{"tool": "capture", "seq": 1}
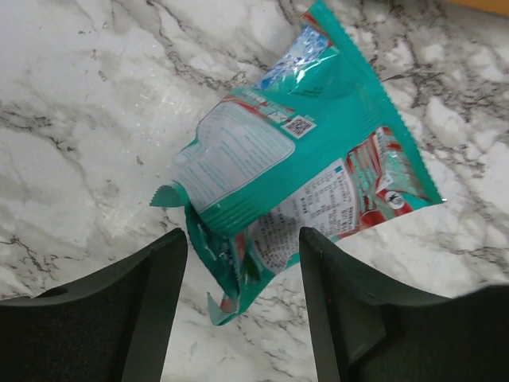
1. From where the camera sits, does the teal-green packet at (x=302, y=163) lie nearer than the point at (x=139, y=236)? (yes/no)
yes
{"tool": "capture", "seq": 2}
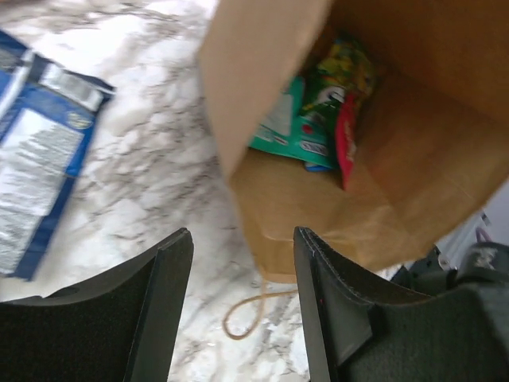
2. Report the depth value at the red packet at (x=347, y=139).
roughly 0.377 metres
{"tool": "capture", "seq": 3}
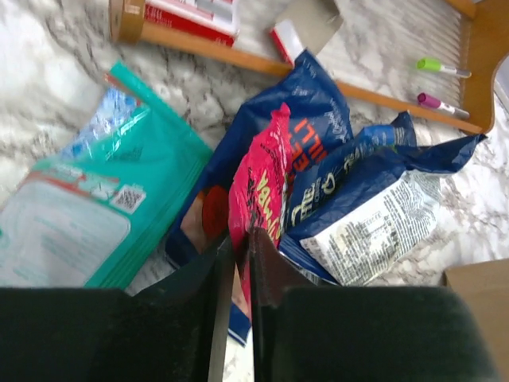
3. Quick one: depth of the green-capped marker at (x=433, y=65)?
roughly 0.374 metres
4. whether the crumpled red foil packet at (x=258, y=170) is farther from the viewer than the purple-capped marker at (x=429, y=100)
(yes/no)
no
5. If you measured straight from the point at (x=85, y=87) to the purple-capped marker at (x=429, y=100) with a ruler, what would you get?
roughly 0.366 metres
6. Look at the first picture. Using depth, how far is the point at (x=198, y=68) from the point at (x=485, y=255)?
roughly 0.244 metres
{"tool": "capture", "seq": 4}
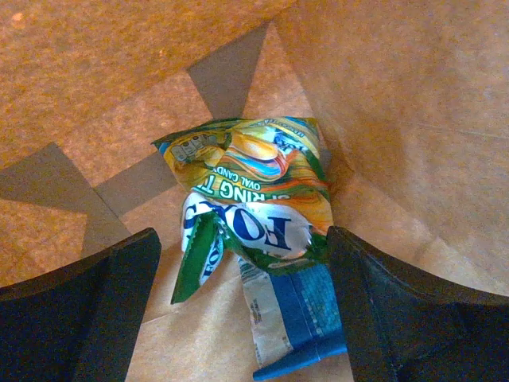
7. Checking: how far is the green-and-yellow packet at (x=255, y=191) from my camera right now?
roughly 0.194 metres
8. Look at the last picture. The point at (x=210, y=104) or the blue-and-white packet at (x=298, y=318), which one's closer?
the blue-and-white packet at (x=298, y=318)
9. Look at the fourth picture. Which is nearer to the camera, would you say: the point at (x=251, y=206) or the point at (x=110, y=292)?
the point at (x=110, y=292)
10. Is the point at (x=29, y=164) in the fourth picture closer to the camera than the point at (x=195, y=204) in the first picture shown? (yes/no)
no
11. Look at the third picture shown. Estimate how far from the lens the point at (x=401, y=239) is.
roughly 0.219 metres
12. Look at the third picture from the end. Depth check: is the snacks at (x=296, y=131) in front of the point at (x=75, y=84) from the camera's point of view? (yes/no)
no
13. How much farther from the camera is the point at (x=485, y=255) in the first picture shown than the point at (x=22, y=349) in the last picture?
0.169 metres
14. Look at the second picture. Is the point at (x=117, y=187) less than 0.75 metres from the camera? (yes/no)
yes
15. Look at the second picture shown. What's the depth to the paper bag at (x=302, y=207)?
roughly 0.358 metres
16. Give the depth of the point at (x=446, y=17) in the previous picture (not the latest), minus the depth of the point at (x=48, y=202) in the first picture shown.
0.247 metres
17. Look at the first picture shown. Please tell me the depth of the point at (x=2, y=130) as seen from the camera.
roughly 0.181 metres
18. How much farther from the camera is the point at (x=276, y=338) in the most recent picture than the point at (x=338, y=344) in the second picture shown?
0.104 metres
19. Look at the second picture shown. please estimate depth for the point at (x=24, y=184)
roughly 0.255 metres
